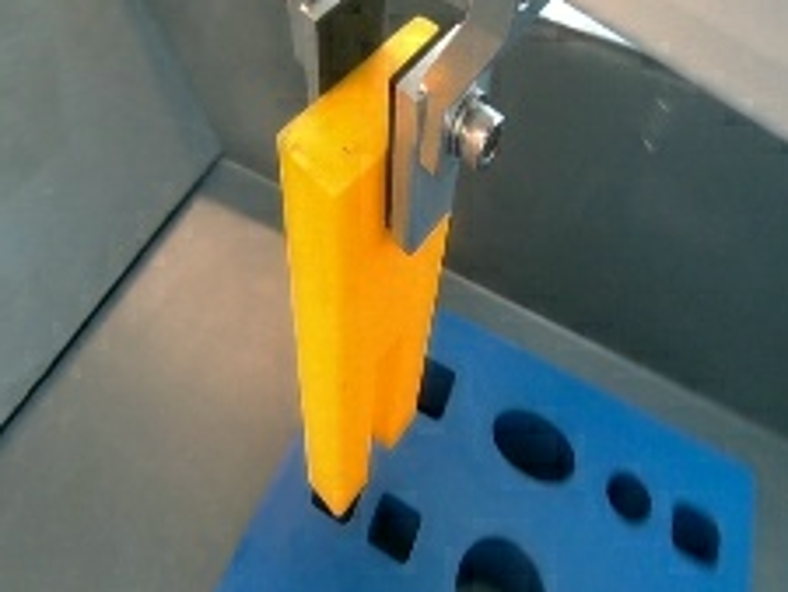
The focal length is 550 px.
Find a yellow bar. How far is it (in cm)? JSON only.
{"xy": [362, 306], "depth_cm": 16.4}
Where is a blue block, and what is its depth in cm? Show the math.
Pixel: (614, 541)
Opposite edges: (250, 528), (751, 528)
Size in pixels = 751 − 250 = 501 px
True size ≈ 25.5 cm
Distance from the camera = focal length × true size / size in pixels = 550 × 25.5 / 501 = 28.0 cm
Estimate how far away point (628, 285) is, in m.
0.366
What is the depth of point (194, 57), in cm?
46.0
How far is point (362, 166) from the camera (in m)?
0.131
